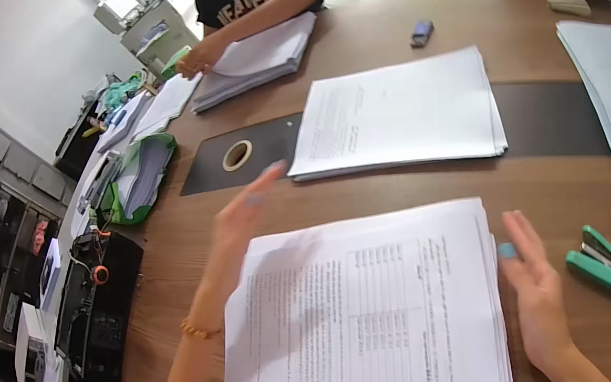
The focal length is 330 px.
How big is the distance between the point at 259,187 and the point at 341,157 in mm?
180

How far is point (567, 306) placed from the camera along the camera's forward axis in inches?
8.68

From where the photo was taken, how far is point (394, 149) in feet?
1.42

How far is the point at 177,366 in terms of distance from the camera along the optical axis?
0.981 ft

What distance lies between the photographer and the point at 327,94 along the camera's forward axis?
0.56m

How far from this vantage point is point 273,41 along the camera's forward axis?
73.9cm

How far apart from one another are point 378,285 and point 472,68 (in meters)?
0.36

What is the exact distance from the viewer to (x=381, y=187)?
415 millimetres

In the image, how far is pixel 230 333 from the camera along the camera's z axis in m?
0.36

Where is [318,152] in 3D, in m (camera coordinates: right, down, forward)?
(0.020, -0.060, 0.509)

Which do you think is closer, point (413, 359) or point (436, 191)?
point (413, 359)

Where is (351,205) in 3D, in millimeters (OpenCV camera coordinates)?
(60, 19, 420)

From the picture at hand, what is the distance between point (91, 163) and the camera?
4.353 ft

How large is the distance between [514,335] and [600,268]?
0.12 metres

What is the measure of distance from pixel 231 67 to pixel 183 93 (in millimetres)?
275

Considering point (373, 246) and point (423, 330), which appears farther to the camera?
point (373, 246)

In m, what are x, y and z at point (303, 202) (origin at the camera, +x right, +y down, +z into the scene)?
(-0.003, 0.017, 0.465)

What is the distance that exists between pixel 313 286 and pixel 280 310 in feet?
0.16

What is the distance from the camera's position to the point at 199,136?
76.8cm

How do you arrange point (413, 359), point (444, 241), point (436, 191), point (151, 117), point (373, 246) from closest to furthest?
point (413, 359), point (444, 241), point (373, 246), point (436, 191), point (151, 117)

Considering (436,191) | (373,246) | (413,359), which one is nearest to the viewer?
(413,359)

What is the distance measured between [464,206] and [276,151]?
0.37 metres
